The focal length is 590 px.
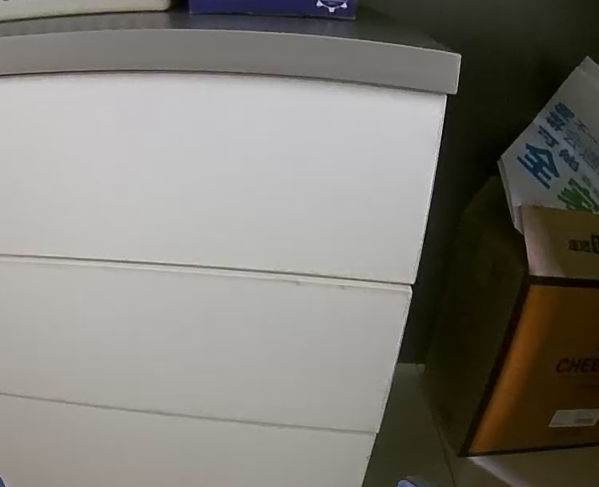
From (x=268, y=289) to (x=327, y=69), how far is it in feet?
0.518

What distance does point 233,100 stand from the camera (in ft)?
1.159

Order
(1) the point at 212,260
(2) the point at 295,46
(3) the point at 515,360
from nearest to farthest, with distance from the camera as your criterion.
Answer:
(2) the point at 295,46
(1) the point at 212,260
(3) the point at 515,360

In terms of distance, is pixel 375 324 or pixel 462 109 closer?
pixel 375 324

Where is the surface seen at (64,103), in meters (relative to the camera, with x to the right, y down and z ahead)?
(-0.144, -0.092, 0.351)

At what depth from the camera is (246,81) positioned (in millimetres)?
348

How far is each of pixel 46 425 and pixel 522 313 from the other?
58.1 centimetres

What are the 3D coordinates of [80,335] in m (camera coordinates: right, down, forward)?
(-0.167, 0.068, 0.433)

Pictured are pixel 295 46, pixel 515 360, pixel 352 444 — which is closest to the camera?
pixel 295 46

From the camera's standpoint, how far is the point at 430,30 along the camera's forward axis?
2.554 ft

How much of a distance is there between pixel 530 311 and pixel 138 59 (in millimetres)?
592

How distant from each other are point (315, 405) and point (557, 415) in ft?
1.831

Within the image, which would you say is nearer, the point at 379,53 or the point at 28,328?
the point at 379,53

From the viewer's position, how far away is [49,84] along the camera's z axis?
34.4 cm

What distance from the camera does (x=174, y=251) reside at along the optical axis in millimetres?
401

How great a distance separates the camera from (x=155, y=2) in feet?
1.453

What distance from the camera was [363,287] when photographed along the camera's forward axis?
412mm

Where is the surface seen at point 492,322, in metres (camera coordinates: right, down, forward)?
(0.269, 0.101, 0.796)

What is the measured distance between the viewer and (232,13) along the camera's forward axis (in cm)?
43.0

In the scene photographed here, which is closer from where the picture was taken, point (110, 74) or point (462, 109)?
point (110, 74)

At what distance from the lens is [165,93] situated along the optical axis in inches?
13.80

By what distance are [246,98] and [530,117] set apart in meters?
0.626

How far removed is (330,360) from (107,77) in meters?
0.254
